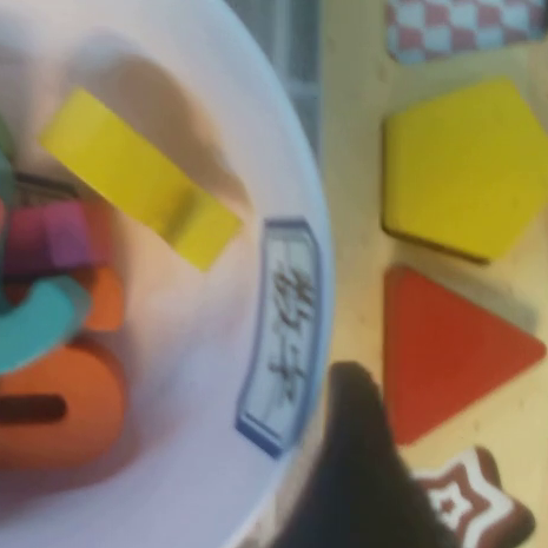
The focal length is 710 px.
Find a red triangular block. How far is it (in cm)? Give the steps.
Pixel: (443, 351)
Edges: (390, 269), (475, 401)
Apparent size = √((475 − 390)² + (401 − 269)²) = 157 px
True size ≈ 3.3 cm
Depth = focal length × true size ÷ apparent size = 710 × 3.3 ÷ 157 = 14.9 cm
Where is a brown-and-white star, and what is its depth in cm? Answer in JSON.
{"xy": [471, 509], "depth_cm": 16.0}
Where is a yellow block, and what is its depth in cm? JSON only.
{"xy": [139, 178], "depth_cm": 12.8}
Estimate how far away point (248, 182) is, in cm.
13.2
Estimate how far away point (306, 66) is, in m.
0.149
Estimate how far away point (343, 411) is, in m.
0.095
